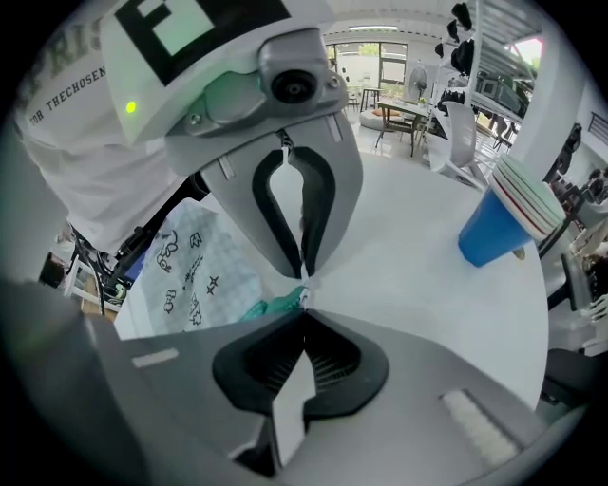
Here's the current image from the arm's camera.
Question: Tell me how far into the scene the pouch at [195, 266] sits, measured from the camera. In centimeters, please. Roughly is fine.
Answer: 12 cm.

Question: Depth reading at the point at [282, 140] in centimeters? Roughly is fine.
Answer: 9 cm.

Question: Which is the more faraway one, the point at [296, 177] or the point at [344, 279]?
Answer: The point at [296, 177].

Question: Quick check: how far is the point at [352, 255] from the pouch at [195, 266] in centimeters? Roughly is fine.
Answer: 16 cm.

Question: The point at [425, 161] and the point at [276, 252]: distance in centimeters? Roughly is fine.
Answer: 250 cm.

